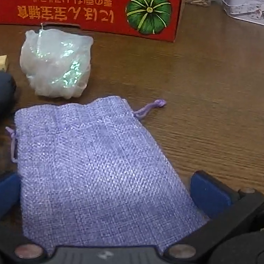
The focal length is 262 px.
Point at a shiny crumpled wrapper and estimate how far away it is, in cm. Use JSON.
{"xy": [55, 64], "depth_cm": 19.2}
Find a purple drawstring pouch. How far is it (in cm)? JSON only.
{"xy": [99, 158], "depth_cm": 16.6}
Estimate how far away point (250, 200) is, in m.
0.078
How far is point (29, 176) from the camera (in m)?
0.150
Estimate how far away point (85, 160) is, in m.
0.165
